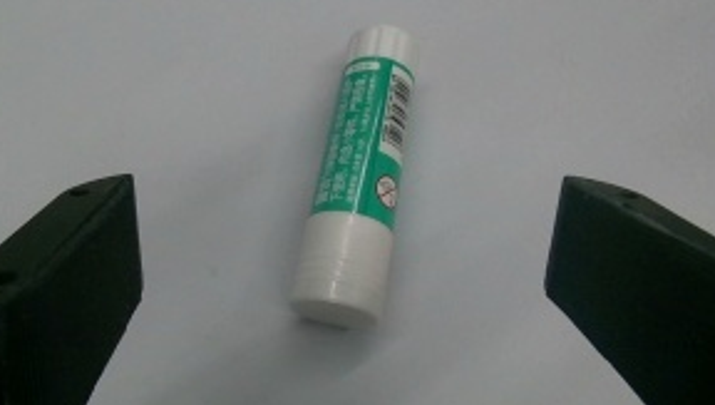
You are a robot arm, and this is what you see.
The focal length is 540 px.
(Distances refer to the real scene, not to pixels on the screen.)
Between the point at 127,301 and the point at 552,344, how far is it? Write numbers in words. -> thirteen centimetres
Where along the depth axis is the point at 408,267, counting from the camera? Write numbers in words. -> seventeen centimetres
Which is nearest the camera out of the point at 338,286 and the point at 127,301? -> the point at 127,301
Depth to the point at 448,63, please. Write numbers in words. -> twenty-one centimetres
Which has the larger depth value, the point at 552,344 or the point at 626,90? -> the point at 626,90
